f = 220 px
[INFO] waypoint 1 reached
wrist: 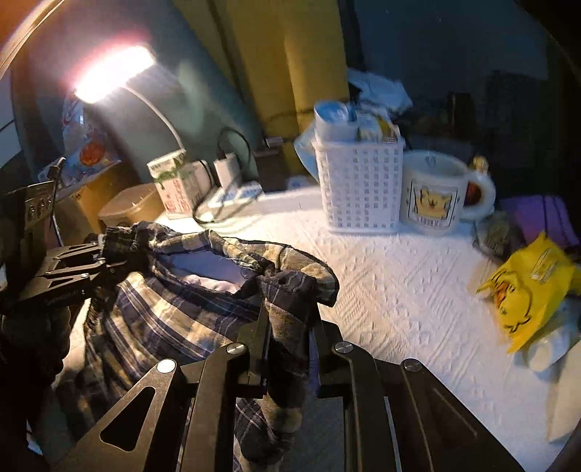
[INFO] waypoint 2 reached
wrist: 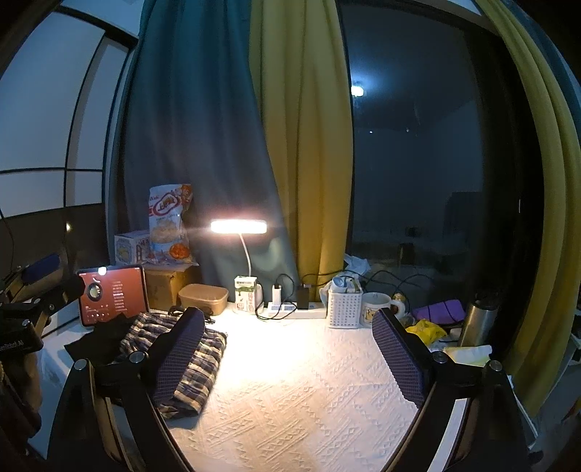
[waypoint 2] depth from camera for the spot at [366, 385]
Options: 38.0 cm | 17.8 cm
38.0 cm

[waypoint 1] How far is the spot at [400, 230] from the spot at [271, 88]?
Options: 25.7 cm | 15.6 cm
25.7 cm

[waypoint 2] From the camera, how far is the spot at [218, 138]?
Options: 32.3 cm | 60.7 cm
60.7 cm

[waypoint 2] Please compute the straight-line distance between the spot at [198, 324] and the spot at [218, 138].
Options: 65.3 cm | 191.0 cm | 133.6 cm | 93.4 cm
65.3 cm

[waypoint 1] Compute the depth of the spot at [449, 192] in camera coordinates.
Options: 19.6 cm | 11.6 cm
19.6 cm

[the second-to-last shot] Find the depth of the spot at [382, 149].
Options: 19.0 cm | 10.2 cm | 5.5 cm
19.0 cm

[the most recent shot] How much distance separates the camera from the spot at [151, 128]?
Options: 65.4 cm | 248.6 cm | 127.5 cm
65.4 cm

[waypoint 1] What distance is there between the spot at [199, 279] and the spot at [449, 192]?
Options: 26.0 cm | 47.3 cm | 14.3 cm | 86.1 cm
26.0 cm

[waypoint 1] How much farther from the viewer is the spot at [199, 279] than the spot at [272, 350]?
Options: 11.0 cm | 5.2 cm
5.2 cm

